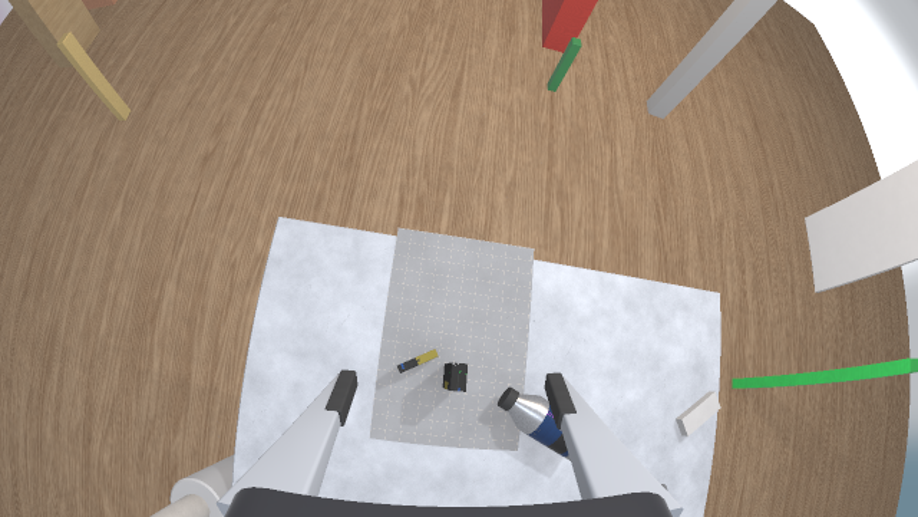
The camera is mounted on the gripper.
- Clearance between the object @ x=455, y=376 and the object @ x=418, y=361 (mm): 14
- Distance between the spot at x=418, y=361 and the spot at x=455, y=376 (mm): 57
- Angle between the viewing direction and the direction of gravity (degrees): 18
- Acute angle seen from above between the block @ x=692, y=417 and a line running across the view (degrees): 24
